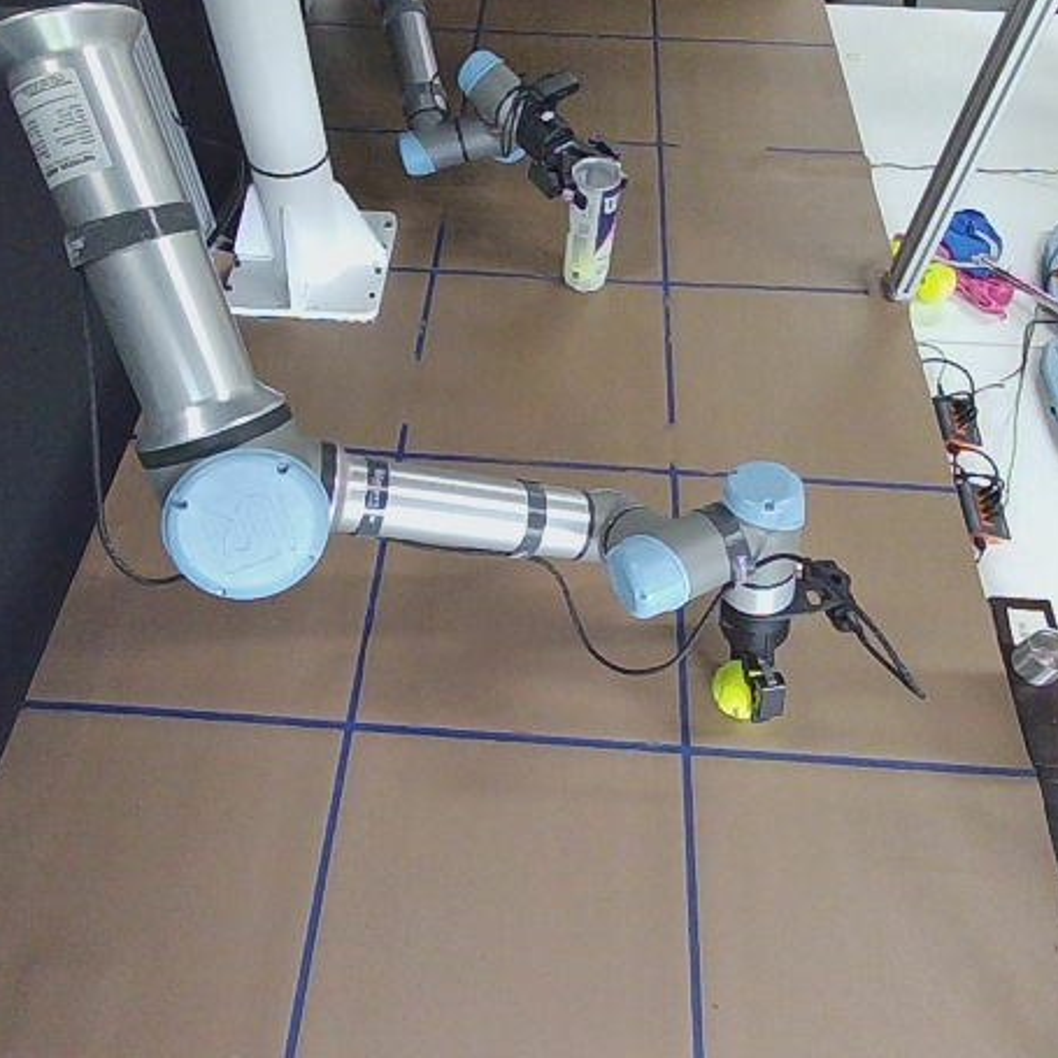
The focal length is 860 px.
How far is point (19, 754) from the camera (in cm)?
100.4
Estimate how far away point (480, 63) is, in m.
1.357
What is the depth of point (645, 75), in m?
1.854
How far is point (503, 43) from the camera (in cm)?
193.1
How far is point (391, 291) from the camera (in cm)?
144.7
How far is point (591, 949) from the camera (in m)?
0.890
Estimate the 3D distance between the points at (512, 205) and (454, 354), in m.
0.393
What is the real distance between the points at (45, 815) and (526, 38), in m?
1.779
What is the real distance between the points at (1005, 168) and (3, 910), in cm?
216.9
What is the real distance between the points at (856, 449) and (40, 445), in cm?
115.7
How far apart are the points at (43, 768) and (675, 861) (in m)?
0.730
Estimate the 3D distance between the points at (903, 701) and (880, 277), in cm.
76.3
